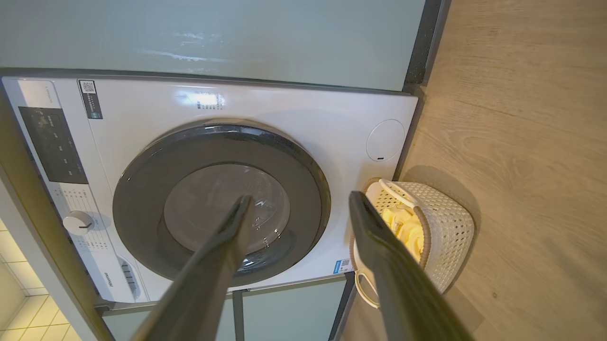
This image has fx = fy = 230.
- Out of the spot at pixel <425, 111> and the spot at pixel <557, 87>, which one is the farther away?
= spot at pixel <425, 111>
- How far are the spot at pixel <557, 87> and the spot at pixel <476, 80> from each other (cm)? Leave out the unit.
= 13.9
- If you stretched a string from the spot at pixel <153, 66> straight to the spot at pixel <425, 111>, how long would it be (cm)? Leave out the unit.
= 58.7
- Can you tell how far the spot at pixel <41, 147> is from the camera (cm)? Leave out the unit.
= 39.3
